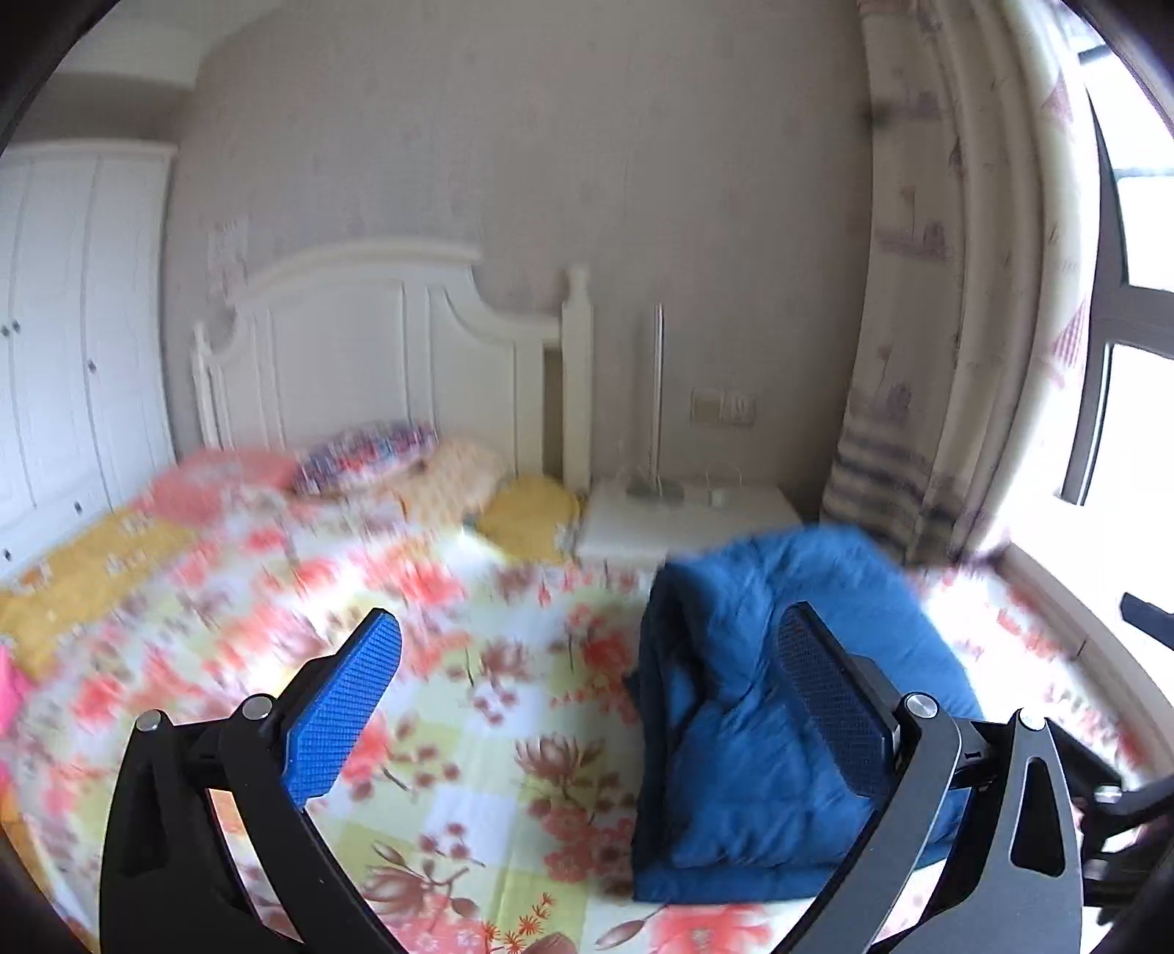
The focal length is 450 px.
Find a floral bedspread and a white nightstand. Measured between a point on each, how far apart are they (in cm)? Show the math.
Floral bedspread: pixel (478, 813), depth: about 24.3 cm
White nightstand: pixel (625, 531), depth: about 94.3 cm
Difference in the image plane: about 19.8 cm
Depth difference = 94.3 - 24.3 = 70.0 cm
Total distance = sqrt(difference in the image plane^2 + depth difference^2) = sqrt(19.8^2 + 70.0^2) = 72.7 cm
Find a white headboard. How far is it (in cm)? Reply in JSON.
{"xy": [356, 332], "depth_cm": 112.2}
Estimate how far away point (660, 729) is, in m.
0.265
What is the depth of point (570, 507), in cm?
106.0
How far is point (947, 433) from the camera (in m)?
0.602
